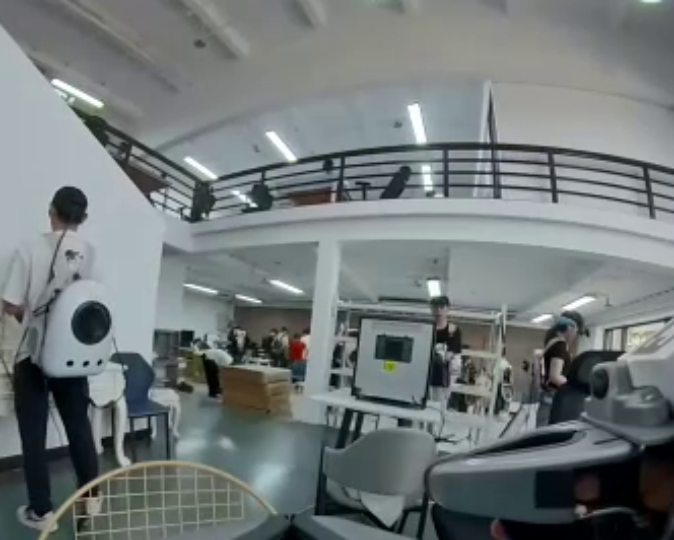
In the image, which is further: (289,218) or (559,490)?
(289,218)

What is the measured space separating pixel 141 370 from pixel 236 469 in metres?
1.08

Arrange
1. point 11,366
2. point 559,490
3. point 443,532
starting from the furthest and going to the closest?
1. point 11,366
2. point 443,532
3. point 559,490

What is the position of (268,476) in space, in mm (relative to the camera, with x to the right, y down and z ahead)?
(-466, 1464, 1835)

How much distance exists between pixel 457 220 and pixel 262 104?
3451 mm

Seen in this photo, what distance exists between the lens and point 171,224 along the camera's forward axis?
388.1 cm

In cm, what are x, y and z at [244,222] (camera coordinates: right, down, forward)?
(-114.4, -64.0, 393.2)

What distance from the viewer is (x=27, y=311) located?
3.229 feet

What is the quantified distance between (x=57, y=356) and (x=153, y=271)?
1.51 meters

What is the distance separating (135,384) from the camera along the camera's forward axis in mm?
1879

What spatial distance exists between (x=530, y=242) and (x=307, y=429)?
3112 mm

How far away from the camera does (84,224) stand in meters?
1.80

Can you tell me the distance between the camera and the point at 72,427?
102.1 centimetres

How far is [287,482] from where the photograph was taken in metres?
1.79

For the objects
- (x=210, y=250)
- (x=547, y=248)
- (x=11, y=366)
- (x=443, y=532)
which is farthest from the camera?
(x=210, y=250)

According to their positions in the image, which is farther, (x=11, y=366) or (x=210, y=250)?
(x=210, y=250)

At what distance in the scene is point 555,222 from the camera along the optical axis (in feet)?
10.09

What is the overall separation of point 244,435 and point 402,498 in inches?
80.99

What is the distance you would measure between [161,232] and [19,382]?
1.75 m

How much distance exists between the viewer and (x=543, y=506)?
0.388 ft

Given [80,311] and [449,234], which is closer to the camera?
[80,311]

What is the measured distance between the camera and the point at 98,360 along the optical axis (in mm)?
1069

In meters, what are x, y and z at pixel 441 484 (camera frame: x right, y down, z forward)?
(0.068, 0.121, 0.152)
